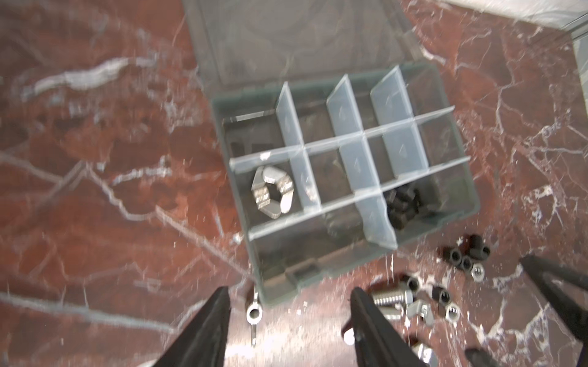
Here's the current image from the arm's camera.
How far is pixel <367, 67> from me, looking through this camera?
30.9 centimetres.

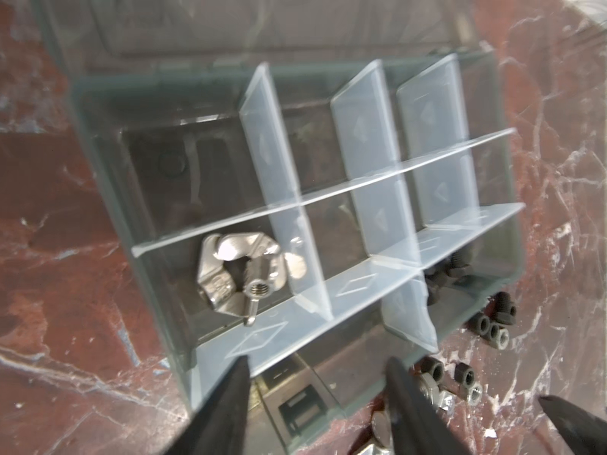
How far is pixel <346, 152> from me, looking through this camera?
19.9 centimetres.

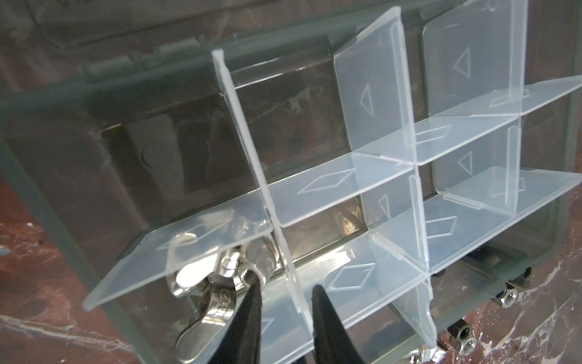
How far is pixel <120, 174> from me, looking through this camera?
11.3 centimetres.

